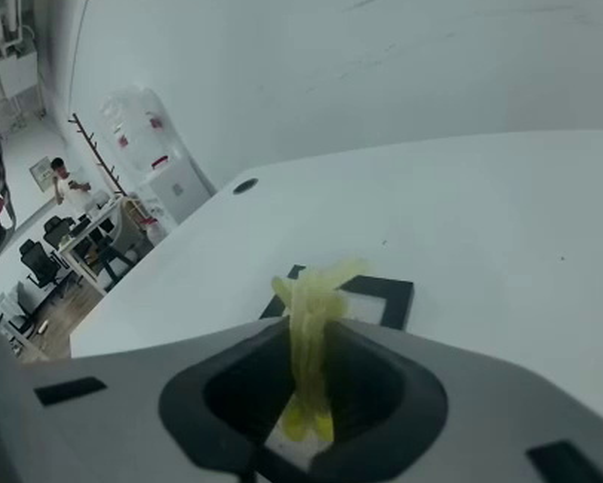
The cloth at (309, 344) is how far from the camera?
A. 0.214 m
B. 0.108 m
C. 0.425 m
B
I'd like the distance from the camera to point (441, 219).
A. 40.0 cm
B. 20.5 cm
B
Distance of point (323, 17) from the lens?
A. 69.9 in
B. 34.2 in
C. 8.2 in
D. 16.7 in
D
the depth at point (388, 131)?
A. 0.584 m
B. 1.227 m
A
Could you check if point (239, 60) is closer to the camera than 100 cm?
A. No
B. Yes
B
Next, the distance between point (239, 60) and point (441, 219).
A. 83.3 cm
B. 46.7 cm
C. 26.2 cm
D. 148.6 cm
A
